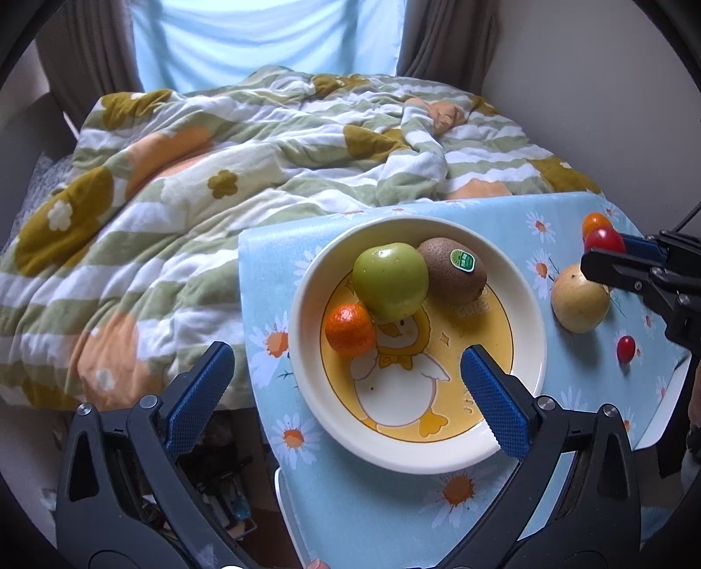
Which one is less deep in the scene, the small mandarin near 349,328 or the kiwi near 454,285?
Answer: The small mandarin is the nearer one.
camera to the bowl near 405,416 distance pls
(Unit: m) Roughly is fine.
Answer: 0.17 m, roughly.
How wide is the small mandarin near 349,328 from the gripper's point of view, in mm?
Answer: 31 mm or so.
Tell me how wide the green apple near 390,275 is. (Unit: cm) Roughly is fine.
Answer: The green apple near 390,275: about 5 cm.
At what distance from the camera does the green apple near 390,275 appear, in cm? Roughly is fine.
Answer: Roughly 17 cm from the viewpoint.
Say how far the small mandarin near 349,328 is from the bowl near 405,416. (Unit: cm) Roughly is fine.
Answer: It's about 8 cm.
